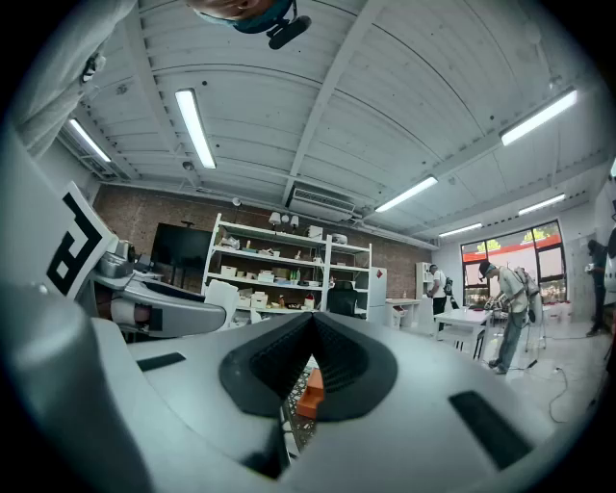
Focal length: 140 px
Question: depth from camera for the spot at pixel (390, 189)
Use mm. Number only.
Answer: 2438

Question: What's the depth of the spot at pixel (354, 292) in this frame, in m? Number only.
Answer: 2.444

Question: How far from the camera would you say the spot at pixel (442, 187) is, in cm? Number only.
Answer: 200.7

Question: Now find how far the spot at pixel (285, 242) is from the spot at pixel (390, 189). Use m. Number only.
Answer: 2.302

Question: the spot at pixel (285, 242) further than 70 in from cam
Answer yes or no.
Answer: Yes

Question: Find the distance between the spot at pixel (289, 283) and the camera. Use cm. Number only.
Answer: 237.8

